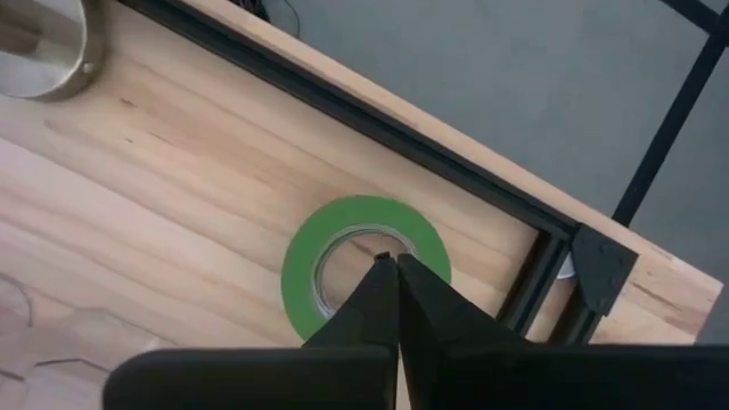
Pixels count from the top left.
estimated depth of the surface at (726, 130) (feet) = 4.1
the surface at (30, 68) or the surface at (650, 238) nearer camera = surface at (30, 68)
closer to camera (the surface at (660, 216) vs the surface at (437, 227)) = surface at (437, 227)
